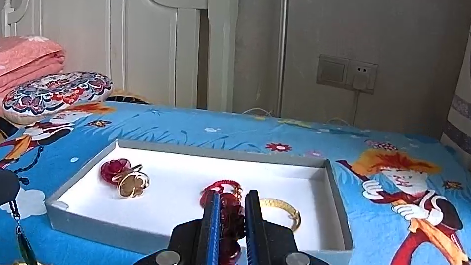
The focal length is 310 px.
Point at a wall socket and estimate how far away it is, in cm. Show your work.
Pixel: (334, 71)
Edges: (343, 88), (349, 58)
Size in the image = sqrt((349 - 343)^2 + (88 - 58)^2) = 31 px
Real size ≈ 8.7 cm
Distance from the camera = focal length * real size / size in the image = 310 * 8.7 / 31 = 87.0 cm
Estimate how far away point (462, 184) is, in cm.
37.5
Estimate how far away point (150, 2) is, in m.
0.980
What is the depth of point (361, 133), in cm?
56.2
